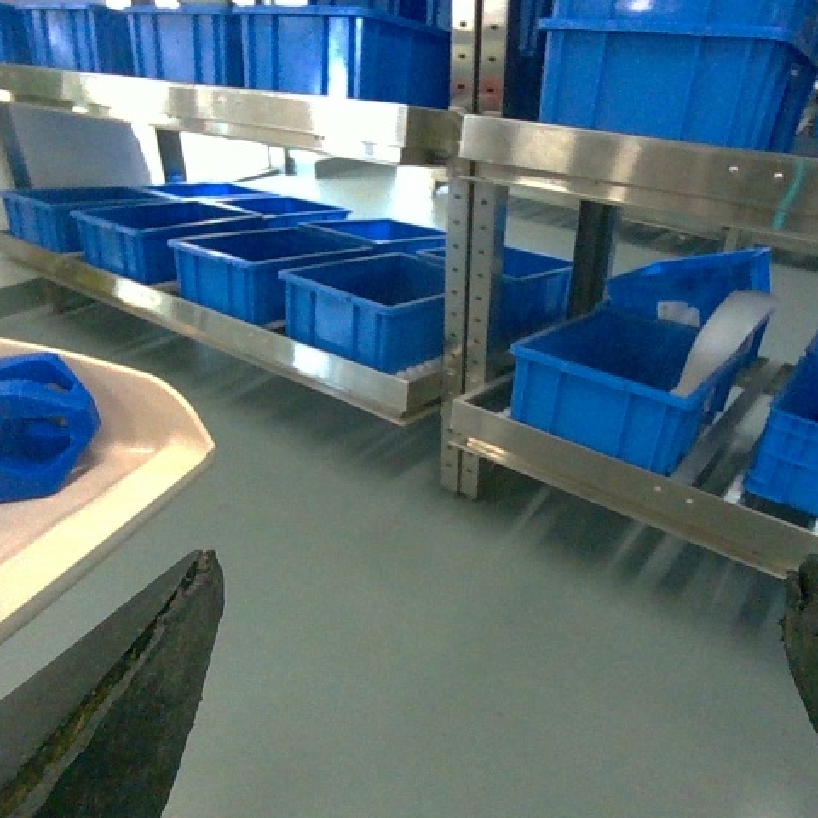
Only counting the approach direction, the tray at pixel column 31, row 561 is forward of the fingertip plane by 9.9 cm.
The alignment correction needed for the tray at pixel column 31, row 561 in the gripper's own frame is 15.0 cm left and 8.7 cm down.
